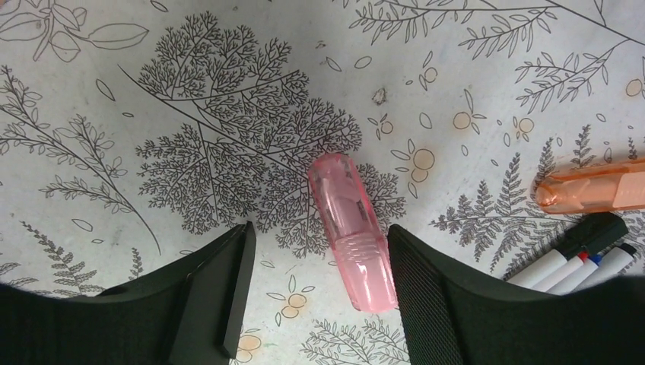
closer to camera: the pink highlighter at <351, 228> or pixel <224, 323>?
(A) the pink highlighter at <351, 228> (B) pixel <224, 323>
(B) pixel <224, 323>
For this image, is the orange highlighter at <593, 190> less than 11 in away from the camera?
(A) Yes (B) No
(A) Yes
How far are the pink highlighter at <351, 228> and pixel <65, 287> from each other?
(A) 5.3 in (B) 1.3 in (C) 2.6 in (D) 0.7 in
(A) 5.3 in
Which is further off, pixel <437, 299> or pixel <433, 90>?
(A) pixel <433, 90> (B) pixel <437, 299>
(A) pixel <433, 90>
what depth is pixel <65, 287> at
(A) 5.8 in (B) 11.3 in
(A) 5.8 in
